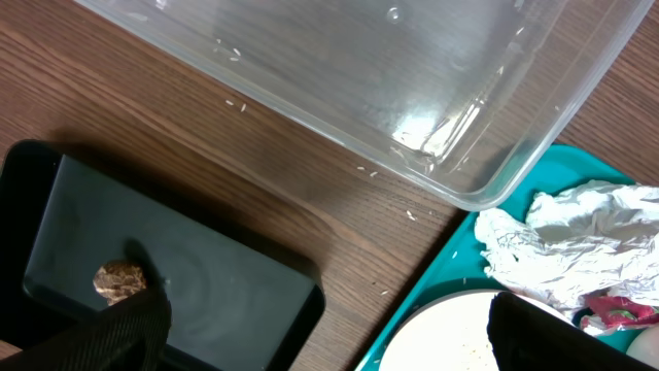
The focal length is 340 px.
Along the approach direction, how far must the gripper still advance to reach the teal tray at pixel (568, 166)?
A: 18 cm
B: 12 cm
A
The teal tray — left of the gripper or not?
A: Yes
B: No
B
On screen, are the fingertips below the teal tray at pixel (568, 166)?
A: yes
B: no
A
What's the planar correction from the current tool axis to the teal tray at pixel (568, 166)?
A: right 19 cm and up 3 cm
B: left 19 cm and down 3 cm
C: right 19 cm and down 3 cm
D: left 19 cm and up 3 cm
C
